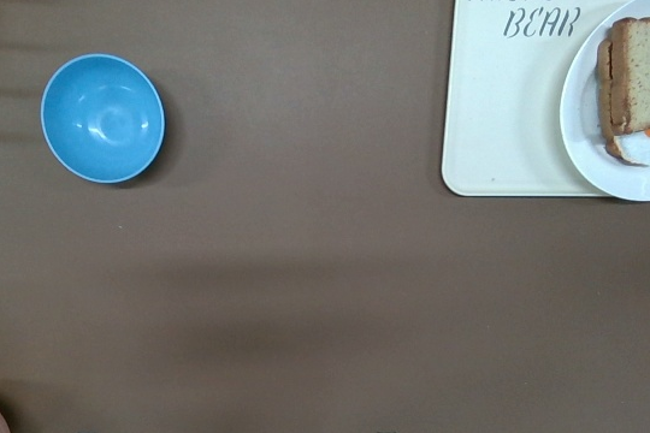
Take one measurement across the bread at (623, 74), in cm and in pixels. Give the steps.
Real span: about 15.4 cm
Endpoints: (623, 18), (623, 159)
Apparent span = 159 - 18 = 141 px
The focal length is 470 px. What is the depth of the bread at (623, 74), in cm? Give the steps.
Depth = focal length * real span / apparent span = 470 * 15.4 / 141 = 51.3 cm
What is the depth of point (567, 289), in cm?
59.0
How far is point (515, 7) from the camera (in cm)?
51.9
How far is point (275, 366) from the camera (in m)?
0.624
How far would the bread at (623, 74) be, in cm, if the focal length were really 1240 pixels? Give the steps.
Depth = focal length * real span / apparent span = 1240 * 15.4 / 141 = 135.4 cm
